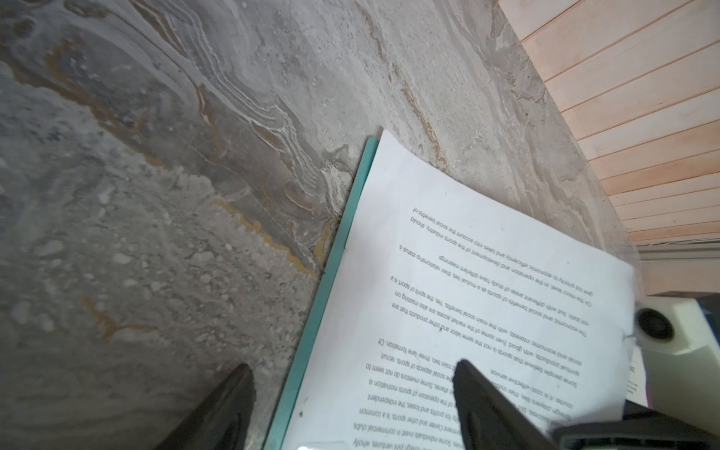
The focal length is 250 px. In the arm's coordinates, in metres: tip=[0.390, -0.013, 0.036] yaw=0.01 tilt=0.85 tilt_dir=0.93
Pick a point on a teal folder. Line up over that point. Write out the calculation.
Teal folder: pixel (281, 419)
Spot straight below the gripper: (317, 360)
Offset right in the image ≈ -0.015 m
Offset up in the image ≈ -0.018 m
Image right, in the arm's axes = (cos(yaw), sin(yaw)) = (cos(0.01), sin(0.01)) = (1.000, 0.010)
Image up, in the arm's axes = (-sin(yaw), cos(yaw)) = (-0.010, 1.000)
Move = offset right × image right + offset up × image up = -0.015 × (1.000, 0.010) + (-0.018) × (-0.010, 1.000) = (-0.015, -0.018) m
Goal = tip + move = (0.390, -0.013) + (-0.015, -0.018) = (0.375, -0.031) m
Distance to move = √((-0.015)² + (-0.018)²) = 0.023 m
Lined up before the move (within 0.02 m)? 0.023 ≥ 0.02, so no
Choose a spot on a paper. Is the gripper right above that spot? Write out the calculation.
Paper: pixel (461, 280)
Spot straight below the gripper: (317, 360)
Offset right in the image ≈ 0.108 m
Offset up in the image ≈ 0.034 m
Image right, in the arm's axes = (cos(yaw), sin(yaw)) = (cos(0.01), sin(0.01)) = (1.000, 0.010)
Image up, in the arm's axes = (-sin(yaw), cos(yaw)) = (-0.010, 1.000)
Move = offset right × image right + offset up × image up = 0.108 × (1.000, 0.010) + 0.034 × (-0.010, 1.000) = (0.108, 0.035) m
Goal = tip + move = (0.390, -0.013) + (0.108, 0.035) = (0.498, 0.022) m
Distance to move = √(0.108² + 0.035²) = 0.114 m
Lined up (within 0.02 m)? 0.114 ≥ 0.02, so no
